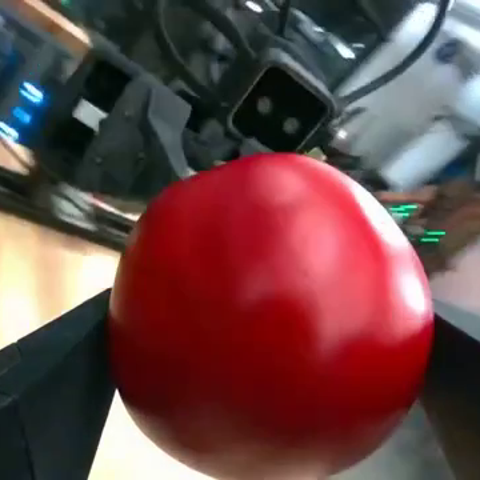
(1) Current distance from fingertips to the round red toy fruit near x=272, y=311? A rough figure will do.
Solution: Straight-line range from the fingertips to the round red toy fruit near x=272, y=311: 4cm.
